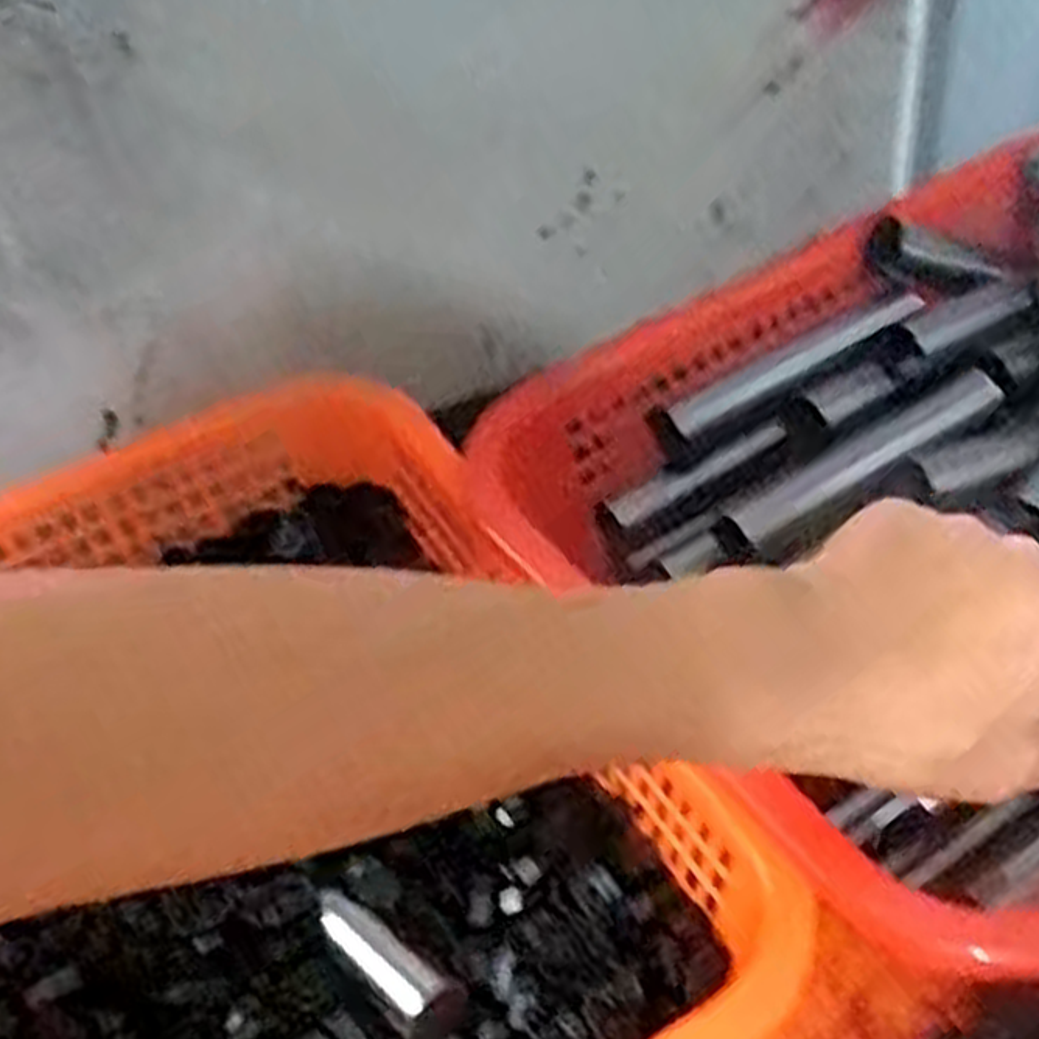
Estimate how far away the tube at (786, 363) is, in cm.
53.9
